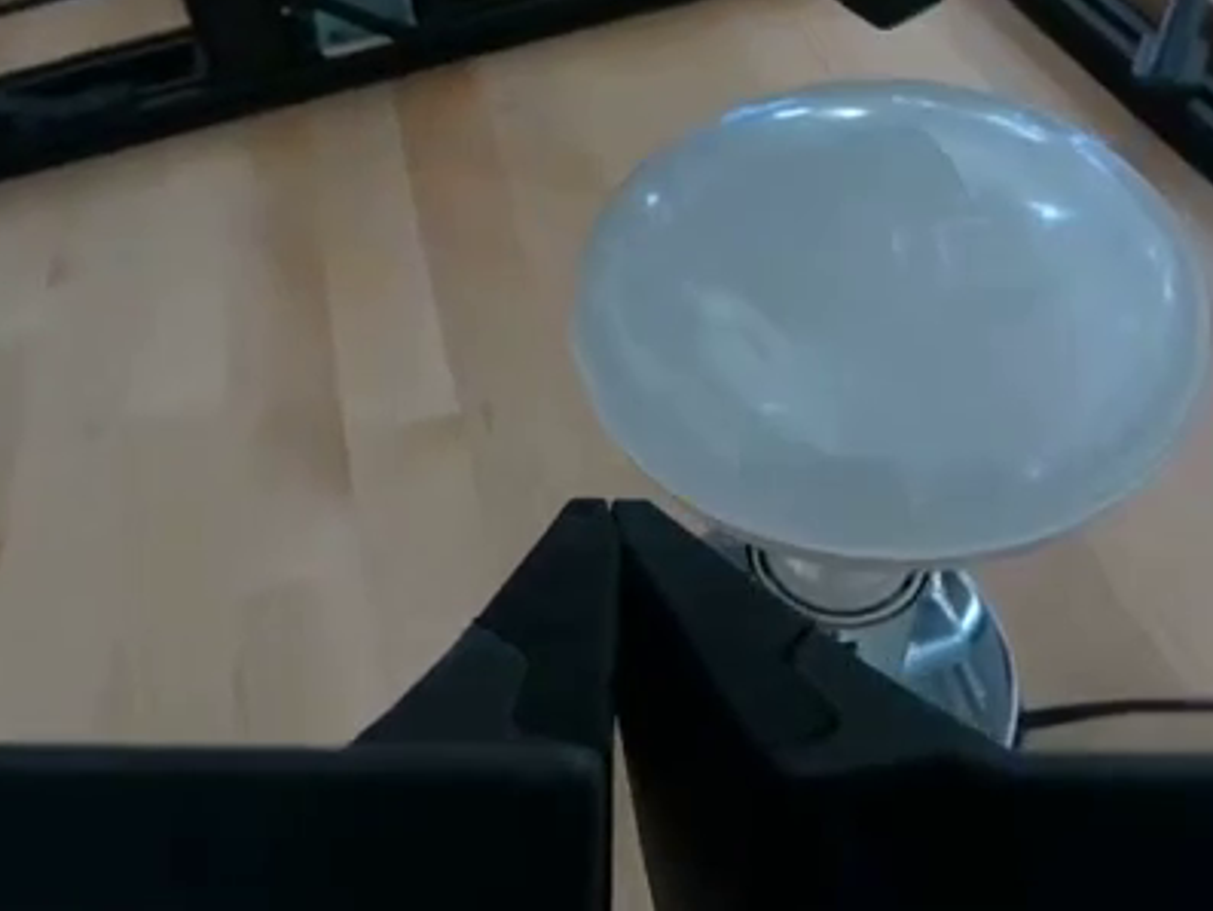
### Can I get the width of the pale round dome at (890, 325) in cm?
9.5

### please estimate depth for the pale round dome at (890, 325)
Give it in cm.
15.1

